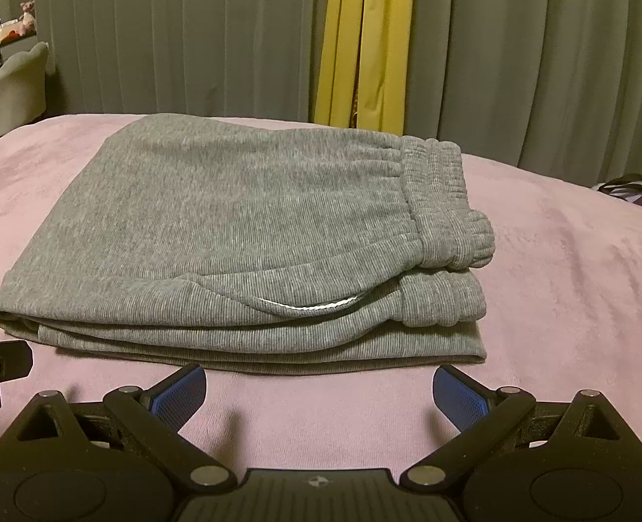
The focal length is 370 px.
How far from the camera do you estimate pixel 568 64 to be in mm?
878

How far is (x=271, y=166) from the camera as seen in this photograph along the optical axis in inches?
11.74

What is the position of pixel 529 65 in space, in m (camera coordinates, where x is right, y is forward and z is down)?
(0.667, 0.929, -0.649)

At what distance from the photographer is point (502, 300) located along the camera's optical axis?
257mm

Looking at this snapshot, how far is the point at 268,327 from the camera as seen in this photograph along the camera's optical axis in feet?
0.651

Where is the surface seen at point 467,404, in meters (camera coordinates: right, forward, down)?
(0.046, 0.103, 0.045)

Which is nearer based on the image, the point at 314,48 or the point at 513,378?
the point at 513,378

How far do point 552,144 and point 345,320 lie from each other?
1246 millimetres

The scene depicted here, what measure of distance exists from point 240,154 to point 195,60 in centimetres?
121.2

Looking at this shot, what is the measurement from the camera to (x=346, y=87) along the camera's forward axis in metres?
1.145

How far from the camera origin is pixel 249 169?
30.2 cm

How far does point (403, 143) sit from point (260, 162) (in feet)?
0.396

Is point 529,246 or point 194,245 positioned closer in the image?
point 194,245

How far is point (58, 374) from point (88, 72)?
5.851ft

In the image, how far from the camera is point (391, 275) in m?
0.203

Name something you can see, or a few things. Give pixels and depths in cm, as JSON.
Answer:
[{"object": "yellow strip", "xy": [362, 36], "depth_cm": 101.4}, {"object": "white drawstring", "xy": [313, 309], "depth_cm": 19.7}]

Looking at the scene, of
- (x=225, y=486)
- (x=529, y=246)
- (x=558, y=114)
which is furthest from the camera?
(x=558, y=114)

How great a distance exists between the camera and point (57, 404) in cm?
6.9
